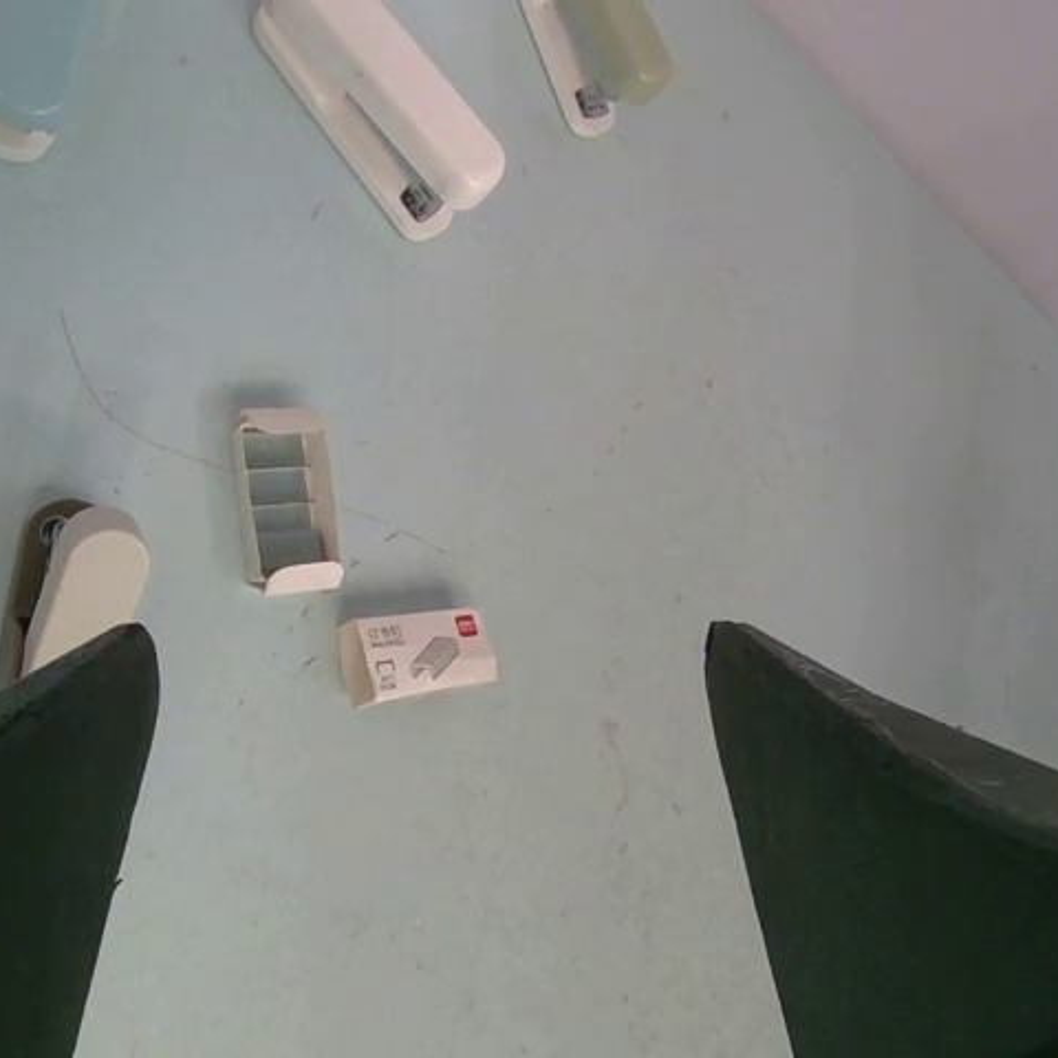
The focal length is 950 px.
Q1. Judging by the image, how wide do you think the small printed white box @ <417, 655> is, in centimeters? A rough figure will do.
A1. About 3cm.

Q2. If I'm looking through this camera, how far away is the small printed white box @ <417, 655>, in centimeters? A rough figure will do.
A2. About 34cm.

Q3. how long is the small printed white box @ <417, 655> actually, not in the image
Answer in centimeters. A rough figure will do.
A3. About 6cm.

